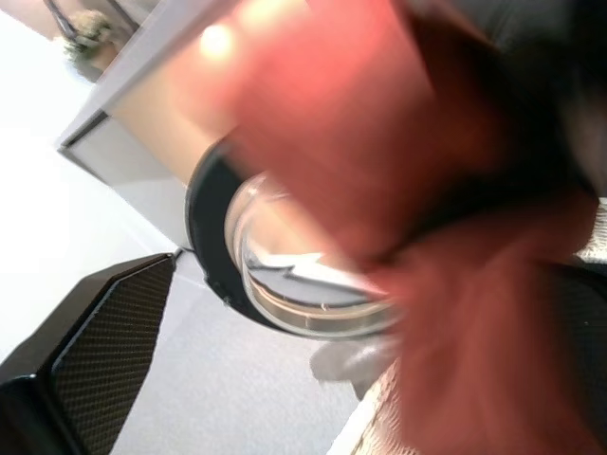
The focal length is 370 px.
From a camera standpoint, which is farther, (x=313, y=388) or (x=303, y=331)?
(x=313, y=388)

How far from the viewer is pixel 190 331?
1.437m

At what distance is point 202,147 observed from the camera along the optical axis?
831 millimetres

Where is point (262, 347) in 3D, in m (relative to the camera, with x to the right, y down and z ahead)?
(-0.127, 0.354, 1.141)

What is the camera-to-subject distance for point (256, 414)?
3.192 feet

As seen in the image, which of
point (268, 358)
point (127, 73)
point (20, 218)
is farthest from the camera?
point (20, 218)

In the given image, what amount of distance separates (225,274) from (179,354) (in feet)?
3.069

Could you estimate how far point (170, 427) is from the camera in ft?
3.704

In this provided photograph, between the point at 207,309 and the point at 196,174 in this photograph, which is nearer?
the point at 196,174

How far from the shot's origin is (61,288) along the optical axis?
64.64 inches

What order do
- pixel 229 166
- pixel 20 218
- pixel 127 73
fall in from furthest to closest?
pixel 20 218
pixel 127 73
pixel 229 166

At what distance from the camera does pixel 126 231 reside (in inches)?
70.82

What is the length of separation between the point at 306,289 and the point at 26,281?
5.128 ft

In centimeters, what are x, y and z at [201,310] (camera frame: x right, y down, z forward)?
(-41.0, 31.4, 149.2)

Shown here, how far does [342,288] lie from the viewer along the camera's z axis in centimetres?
54.1

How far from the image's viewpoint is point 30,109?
1.507 meters

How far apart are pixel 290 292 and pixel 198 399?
0.793 meters

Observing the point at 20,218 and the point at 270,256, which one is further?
the point at 20,218

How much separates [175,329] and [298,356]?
27.17 inches

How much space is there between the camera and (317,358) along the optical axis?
3.238ft

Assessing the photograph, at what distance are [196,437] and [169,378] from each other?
32.0 cm

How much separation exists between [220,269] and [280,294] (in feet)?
0.346

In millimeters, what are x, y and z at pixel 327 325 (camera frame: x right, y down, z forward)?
(37, 142, 566)
